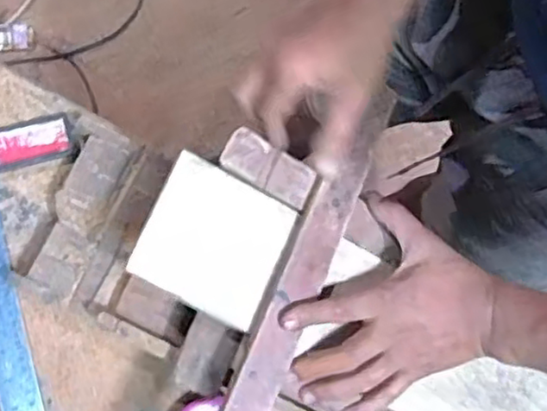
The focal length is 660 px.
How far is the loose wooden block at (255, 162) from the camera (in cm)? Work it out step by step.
Endpoints: (226, 142), (310, 190)
True span: about 8.0 cm
Span in pixels = sqrt((310 - 226)^2 + (190 - 142)^2) = 97 px
Depth = focal length * true span / span in pixels = 660 * 8.0 / 97 = 54.4 cm
